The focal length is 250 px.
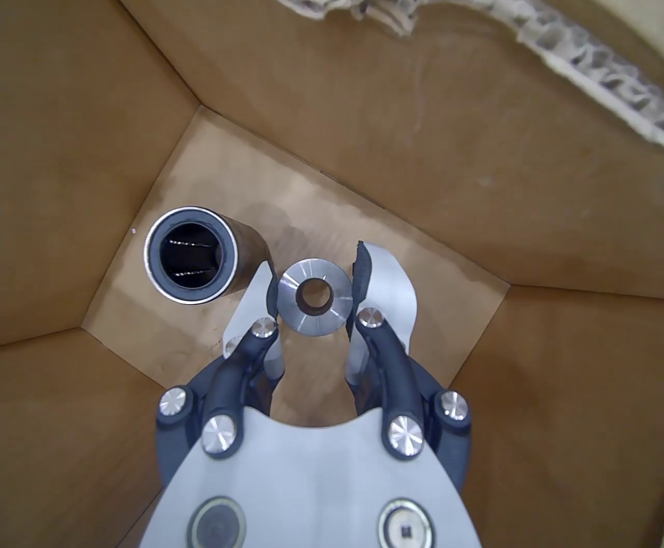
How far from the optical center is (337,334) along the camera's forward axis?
191mm

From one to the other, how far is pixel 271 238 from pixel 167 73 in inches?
5.17

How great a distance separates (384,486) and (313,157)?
0.578ft

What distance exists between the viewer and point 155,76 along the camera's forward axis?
15.1 centimetres

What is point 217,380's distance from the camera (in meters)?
0.071

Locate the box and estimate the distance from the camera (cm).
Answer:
(363,129), 10.8 cm

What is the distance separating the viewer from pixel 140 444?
0.478ft

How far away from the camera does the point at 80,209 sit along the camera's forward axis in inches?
6.07

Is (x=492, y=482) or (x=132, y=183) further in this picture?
(x=132, y=183)

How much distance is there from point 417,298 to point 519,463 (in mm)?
109

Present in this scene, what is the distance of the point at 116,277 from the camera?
20.0 centimetres

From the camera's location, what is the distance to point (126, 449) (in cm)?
13.8

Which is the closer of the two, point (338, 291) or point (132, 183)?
point (338, 291)

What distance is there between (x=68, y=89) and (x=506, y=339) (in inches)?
11.59

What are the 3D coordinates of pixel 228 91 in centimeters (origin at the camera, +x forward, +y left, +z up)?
(14.7, 5.8, 10.6)

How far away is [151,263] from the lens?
0.419 feet

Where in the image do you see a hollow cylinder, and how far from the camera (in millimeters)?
(250, 243), 149 millimeters

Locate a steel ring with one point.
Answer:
(333, 315)

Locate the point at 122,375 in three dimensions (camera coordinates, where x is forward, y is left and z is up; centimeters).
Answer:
(18.4, 15.6, -8.7)

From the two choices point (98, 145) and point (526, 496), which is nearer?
point (526, 496)
